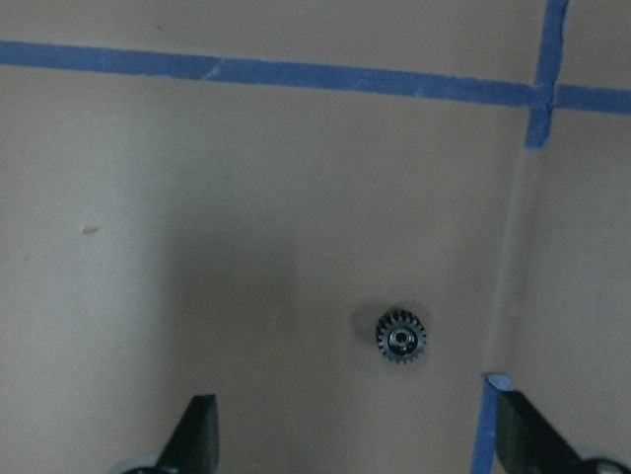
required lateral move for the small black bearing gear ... right
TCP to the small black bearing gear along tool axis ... 5 cm
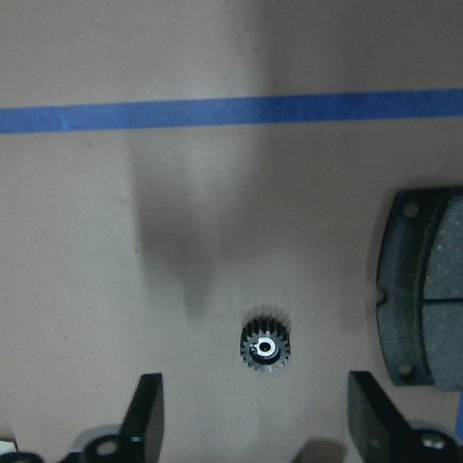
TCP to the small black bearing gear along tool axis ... 3 cm
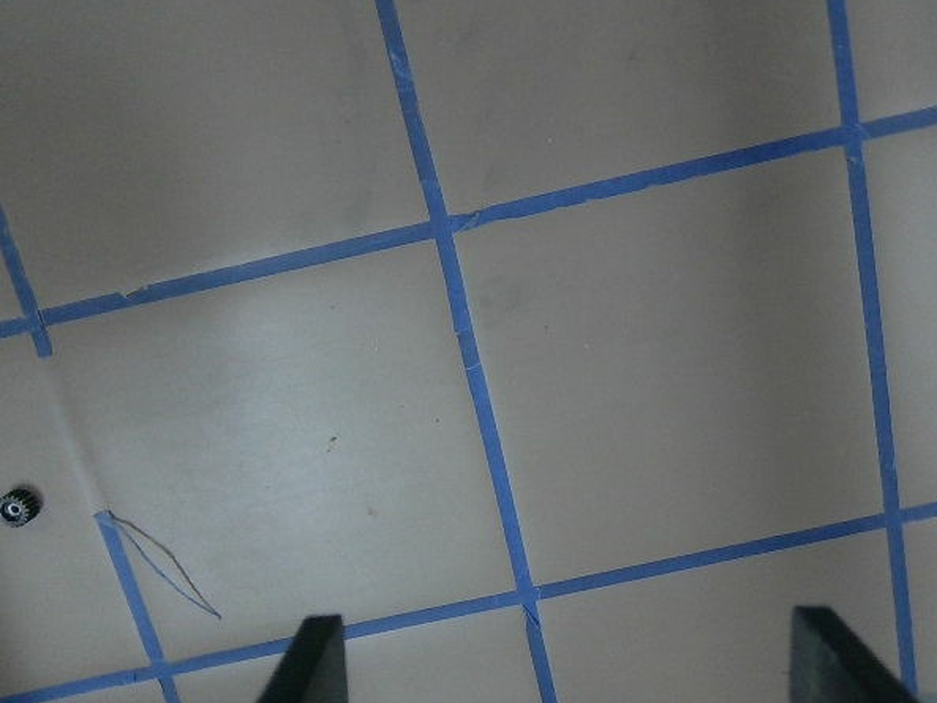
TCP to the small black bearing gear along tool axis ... 28 cm
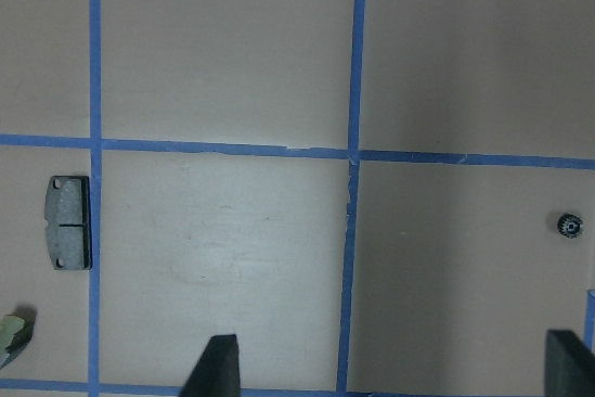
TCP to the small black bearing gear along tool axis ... 32 cm
